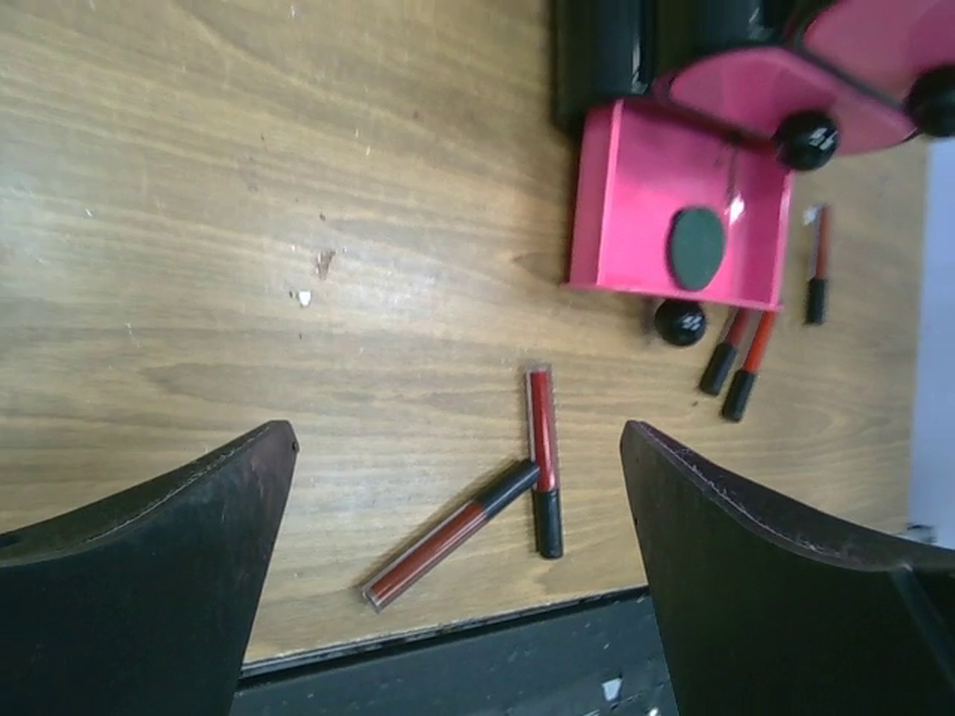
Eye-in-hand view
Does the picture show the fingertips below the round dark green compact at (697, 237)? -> yes
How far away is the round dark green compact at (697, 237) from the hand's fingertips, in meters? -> 0.275
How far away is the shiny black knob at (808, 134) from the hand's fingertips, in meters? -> 0.245
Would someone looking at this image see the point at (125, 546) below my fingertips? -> yes
